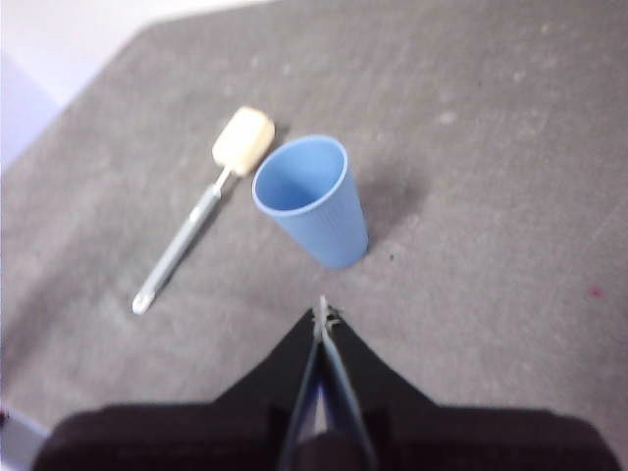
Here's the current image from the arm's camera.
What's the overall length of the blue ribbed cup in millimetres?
114
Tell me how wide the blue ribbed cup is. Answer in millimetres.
74
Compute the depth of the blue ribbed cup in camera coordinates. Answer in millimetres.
408
